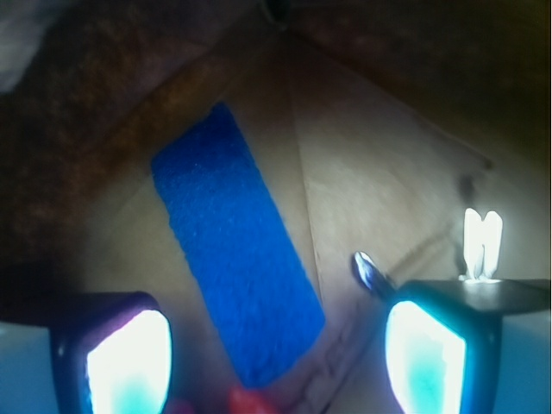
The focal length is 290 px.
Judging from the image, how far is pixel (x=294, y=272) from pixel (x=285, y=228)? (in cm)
1.5
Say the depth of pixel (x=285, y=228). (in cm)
9.8
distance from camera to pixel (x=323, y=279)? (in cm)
9.6
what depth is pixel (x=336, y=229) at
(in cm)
9.7
